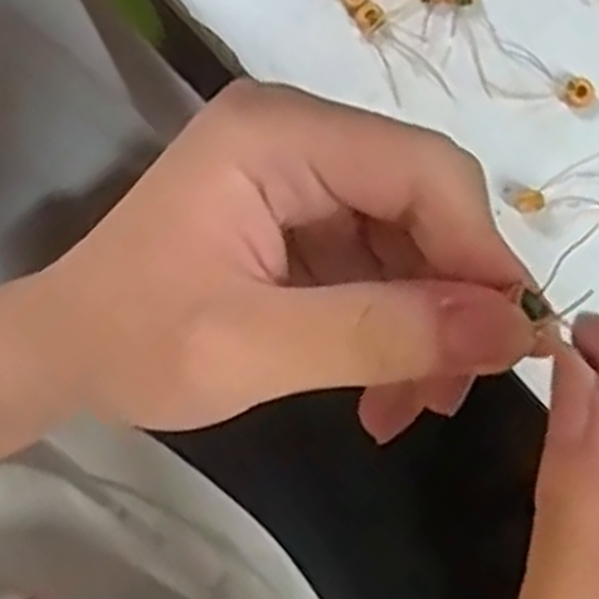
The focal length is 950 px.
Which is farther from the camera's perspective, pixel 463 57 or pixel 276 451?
pixel 276 451

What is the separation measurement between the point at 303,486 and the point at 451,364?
0.900 ft

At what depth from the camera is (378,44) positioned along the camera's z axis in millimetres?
370

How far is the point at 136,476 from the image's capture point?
1.613 feet

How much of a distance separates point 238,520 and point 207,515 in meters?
0.017

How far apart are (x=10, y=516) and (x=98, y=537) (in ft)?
0.124

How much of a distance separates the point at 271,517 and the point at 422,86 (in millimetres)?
213

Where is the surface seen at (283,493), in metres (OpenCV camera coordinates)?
(-0.007, 0.089, 0.452)

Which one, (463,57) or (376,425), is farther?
(463,57)

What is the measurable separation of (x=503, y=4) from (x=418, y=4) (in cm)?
3.4

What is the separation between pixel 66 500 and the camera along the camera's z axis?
391 mm

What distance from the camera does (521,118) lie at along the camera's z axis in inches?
14.14

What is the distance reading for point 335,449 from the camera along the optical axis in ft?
1.486

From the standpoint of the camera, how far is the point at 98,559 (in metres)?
0.385

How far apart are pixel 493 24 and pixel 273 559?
0.286 m

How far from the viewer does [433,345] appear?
0.192 meters

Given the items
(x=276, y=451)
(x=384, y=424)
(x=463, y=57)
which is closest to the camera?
(x=384, y=424)

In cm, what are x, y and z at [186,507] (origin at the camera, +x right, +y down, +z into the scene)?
(-5.5, 10.2, 49.0)

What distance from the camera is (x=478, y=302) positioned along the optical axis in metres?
0.185

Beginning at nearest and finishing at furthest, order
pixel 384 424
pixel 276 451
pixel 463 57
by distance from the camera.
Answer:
pixel 384 424 < pixel 463 57 < pixel 276 451

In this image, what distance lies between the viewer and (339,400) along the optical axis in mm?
449

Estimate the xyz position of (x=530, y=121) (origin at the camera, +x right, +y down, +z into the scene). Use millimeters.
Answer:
(90, -69, 359)
